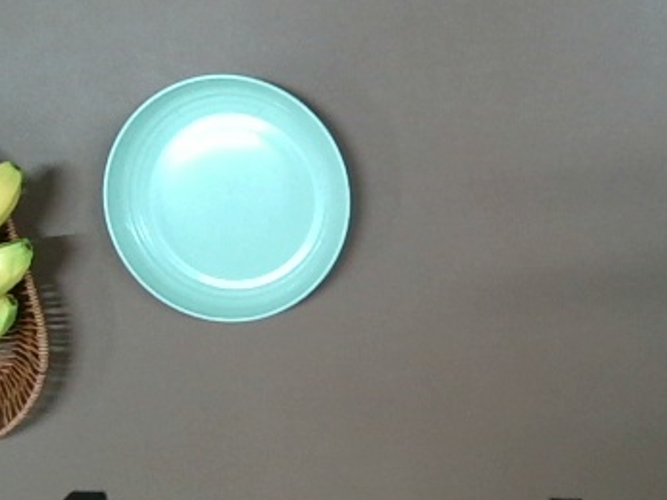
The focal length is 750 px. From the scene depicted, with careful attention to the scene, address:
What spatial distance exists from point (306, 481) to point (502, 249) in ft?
0.892

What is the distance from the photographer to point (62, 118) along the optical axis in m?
0.624

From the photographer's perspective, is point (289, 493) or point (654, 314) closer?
point (654, 314)

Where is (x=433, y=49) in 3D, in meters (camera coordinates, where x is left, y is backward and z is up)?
(-0.080, -0.592, 0.160)

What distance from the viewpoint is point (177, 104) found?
0.605 meters

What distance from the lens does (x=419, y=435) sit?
2.144 ft

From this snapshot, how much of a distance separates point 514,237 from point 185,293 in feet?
0.911

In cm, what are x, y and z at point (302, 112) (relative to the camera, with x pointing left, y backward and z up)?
(2.4, -58.8, 10.7)

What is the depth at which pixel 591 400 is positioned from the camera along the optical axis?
63.7 cm

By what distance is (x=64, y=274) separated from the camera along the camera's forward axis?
0.649 metres

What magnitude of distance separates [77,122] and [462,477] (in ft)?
1.474

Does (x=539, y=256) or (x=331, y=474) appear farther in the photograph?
(x=331, y=474)

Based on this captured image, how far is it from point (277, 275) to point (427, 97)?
191 mm

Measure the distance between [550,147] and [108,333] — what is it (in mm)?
407

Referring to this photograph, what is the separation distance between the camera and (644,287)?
24.23 inches

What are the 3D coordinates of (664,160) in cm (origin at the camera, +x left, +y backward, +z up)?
(-27.1, -59.5, 7.3)

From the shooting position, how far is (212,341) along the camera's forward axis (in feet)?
2.135

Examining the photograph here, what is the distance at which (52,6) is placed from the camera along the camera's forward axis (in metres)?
0.607

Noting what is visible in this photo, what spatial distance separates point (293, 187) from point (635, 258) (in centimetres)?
29.2

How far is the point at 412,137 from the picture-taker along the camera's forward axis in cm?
60.6
